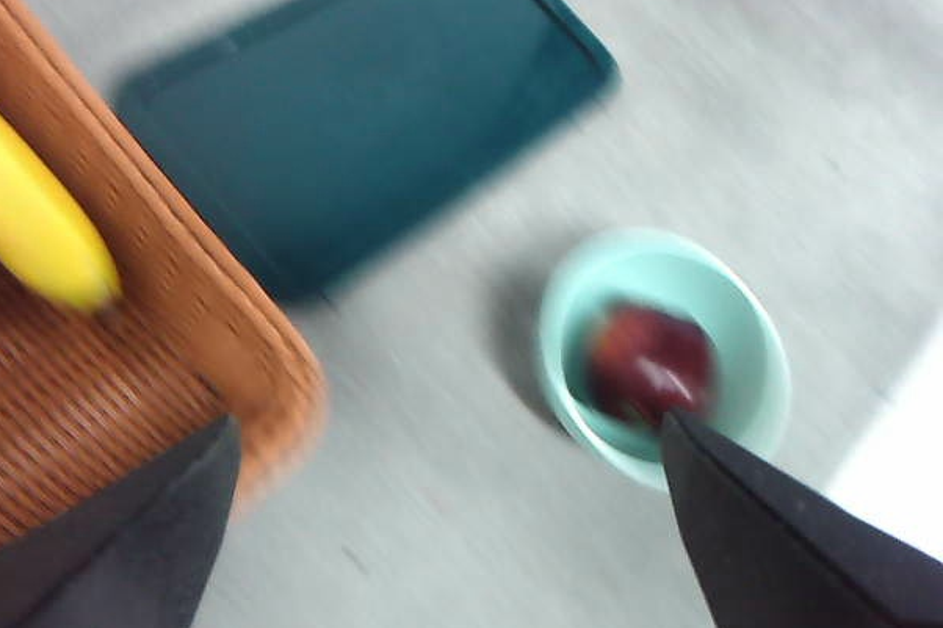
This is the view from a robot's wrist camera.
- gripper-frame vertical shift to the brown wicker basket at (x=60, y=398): 91 mm down
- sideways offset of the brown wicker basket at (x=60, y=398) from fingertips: 170 mm left
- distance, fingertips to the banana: 257 mm
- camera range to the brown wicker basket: 307 mm
